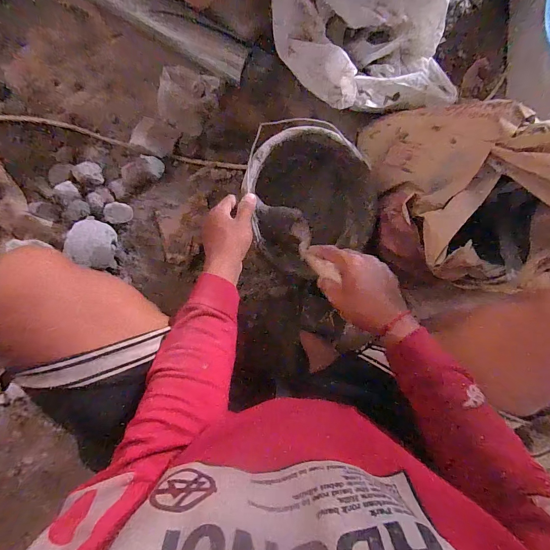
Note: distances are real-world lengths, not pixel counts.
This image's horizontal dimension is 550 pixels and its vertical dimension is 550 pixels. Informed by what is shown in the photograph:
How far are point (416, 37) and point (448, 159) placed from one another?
276 millimetres

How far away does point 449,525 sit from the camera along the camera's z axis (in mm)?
213

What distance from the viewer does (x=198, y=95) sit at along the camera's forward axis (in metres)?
0.618

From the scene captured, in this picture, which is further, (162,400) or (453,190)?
(453,190)

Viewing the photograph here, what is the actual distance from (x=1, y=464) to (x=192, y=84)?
0.836 m

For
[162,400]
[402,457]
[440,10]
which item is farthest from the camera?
[440,10]

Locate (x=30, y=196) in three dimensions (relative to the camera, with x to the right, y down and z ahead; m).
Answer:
(-0.438, -0.144, 0.593)

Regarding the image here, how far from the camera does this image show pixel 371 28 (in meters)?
0.553

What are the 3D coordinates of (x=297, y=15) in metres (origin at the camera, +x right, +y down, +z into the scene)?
(0.038, -0.421, 0.504)

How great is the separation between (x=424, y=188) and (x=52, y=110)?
0.675 meters

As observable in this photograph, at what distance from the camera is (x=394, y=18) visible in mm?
537

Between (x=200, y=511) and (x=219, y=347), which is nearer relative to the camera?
(x=200, y=511)

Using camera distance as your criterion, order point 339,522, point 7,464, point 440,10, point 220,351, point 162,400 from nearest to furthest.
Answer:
point 339,522, point 162,400, point 220,351, point 440,10, point 7,464

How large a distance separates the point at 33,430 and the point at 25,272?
0.544m

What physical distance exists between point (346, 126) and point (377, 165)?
0.126 m

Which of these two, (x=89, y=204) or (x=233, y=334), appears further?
(x=89, y=204)

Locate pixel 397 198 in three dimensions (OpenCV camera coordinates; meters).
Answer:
(0.209, -0.130, 0.526)

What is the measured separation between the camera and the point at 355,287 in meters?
0.393

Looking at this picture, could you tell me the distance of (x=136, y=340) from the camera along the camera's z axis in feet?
1.203

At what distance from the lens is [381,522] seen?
20.8 centimetres

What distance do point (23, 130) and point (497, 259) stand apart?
878mm

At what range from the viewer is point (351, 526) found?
211 millimetres

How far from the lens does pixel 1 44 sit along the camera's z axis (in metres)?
0.557
